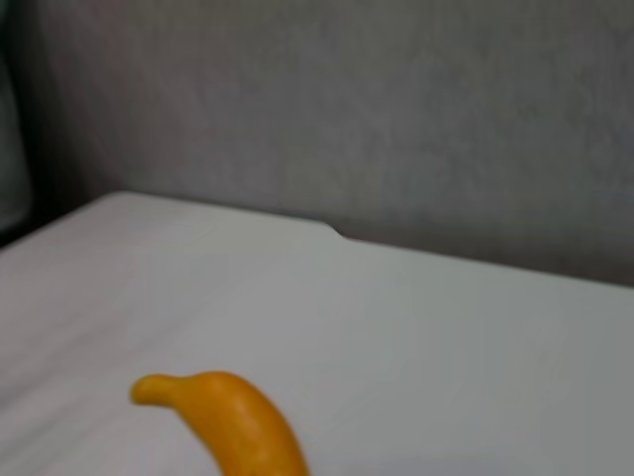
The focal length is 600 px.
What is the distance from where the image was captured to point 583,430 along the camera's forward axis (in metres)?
0.382

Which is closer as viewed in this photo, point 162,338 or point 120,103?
point 162,338

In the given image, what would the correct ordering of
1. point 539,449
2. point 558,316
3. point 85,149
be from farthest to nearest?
1. point 85,149
2. point 558,316
3. point 539,449

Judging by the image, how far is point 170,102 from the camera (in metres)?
0.728

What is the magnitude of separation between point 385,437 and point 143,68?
1.750 feet

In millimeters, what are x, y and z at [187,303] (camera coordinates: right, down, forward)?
(-127, 60, 561)

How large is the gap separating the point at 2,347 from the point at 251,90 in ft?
1.161

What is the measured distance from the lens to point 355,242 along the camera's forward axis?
2.120ft

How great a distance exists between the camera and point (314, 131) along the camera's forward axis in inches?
25.57

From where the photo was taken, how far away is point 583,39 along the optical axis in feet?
1.585

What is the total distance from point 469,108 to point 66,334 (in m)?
0.418

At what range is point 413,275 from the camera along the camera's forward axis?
1.861 ft

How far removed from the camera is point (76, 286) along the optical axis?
2.032ft

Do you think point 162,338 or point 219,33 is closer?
point 162,338

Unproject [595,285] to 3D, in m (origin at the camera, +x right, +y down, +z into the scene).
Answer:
(0.235, 0.039, 0.522)

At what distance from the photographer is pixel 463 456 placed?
37.2 cm

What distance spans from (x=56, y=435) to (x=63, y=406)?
0.031 metres

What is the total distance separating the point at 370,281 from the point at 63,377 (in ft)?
0.901

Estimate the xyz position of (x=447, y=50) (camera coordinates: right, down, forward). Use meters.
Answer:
(0.110, -0.169, 0.538)

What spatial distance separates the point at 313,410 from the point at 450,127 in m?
0.301

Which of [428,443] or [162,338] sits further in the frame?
[162,338]

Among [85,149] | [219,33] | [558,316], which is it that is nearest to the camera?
[558,316]

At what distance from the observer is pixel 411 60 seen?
55.9 centimetres
